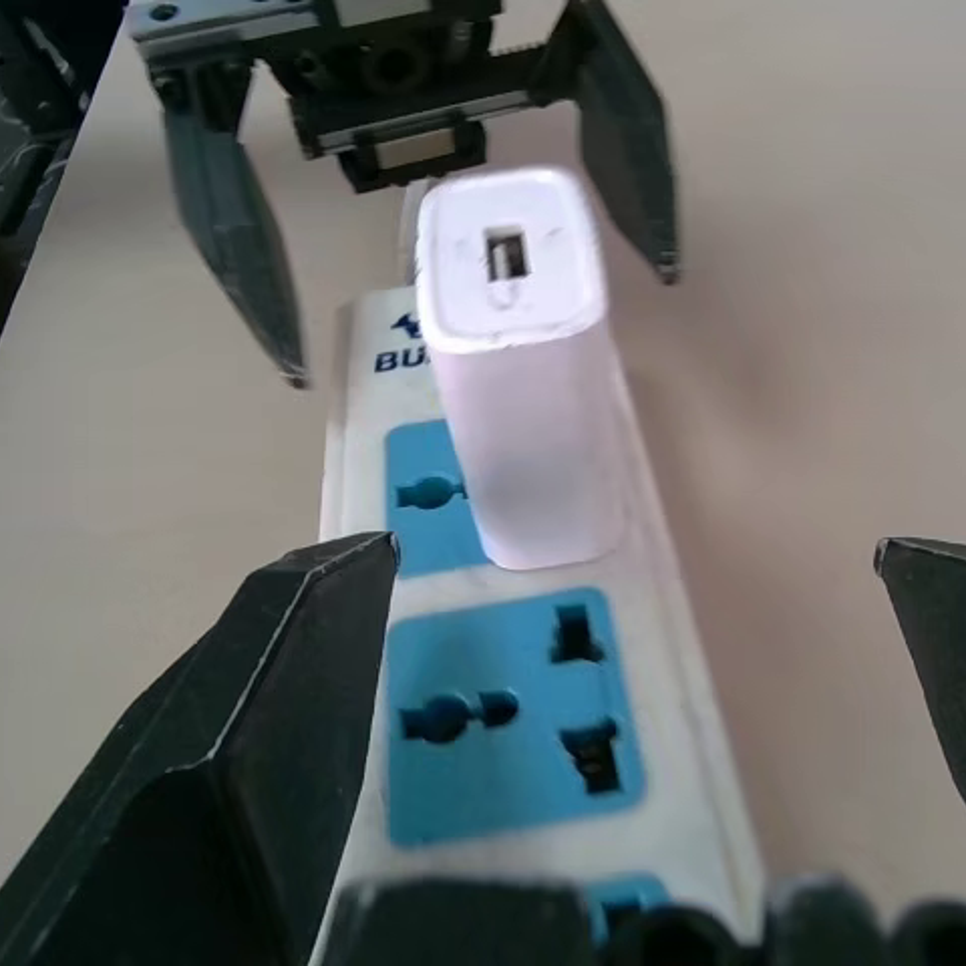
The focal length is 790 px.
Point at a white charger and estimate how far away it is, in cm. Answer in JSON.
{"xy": [510, 256], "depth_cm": 11.7}
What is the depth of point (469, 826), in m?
0.109
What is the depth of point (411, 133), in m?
0.184
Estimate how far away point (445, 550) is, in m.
0.138
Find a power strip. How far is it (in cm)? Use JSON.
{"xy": [550, 739], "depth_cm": 11.6}
